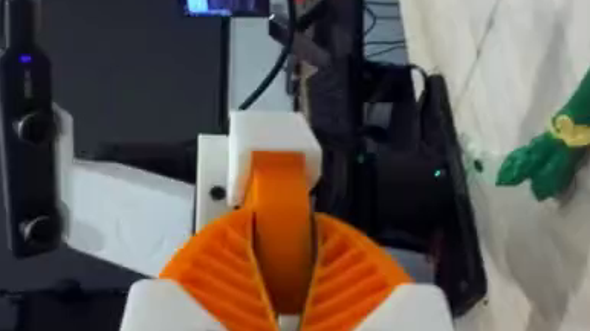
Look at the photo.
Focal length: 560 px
Prompt: Of the spot at pixel x=246, y=49 and the spot at pixel x=121, y=200, which sits deeper in the scene?
A) the spot at pixel x=121, y=200 B) the spot at pixel x=246, y=49
Response: B

Prompt: Looking at this photo, what's the depth of the spot at pixel x=211, y=199?
A) 272 millimeters B) 982 millimeters C) 516 millimeters
Response: A

Prompt: Need depth of the spot at pixel x=31, y=9 from the camera.
A) 304 millimeters B) 191 millimeters
Response: A

Prompt: Range to the spot at pixel x=404, y=12?
A) 290 millimeters B) 621 millimeters
Response: B

Prompt: Report the depth value at the spot at pixel x=9, y=174.
A) 640 millimeters B) 315 millimeters C) 155 millimeters D) 76 millimeters
Response: B

Prompt: Let me know the depth of the spot at pixel x=126, y=202.
A) 1423 millimeters B) 145 millimeters C) 310 millimeters D) 665 millimeters
Response: C

Prompt: how far away is the spot at pixel x=211, y=199 from the spot at pixel x=246, y=49
A) 283 millimeters B) 1288 millimeters C) 603 millimeters D) 2749 millimeters
Response: D

Prompt: Measure the straight-line distance from the spot at pixel x=404, y=12 to the spot at pixel x=9, y=174.
A) 1205 millimeters B) 736 millimeters C) 1973 millimeters D) 450 millimeters
Response: D

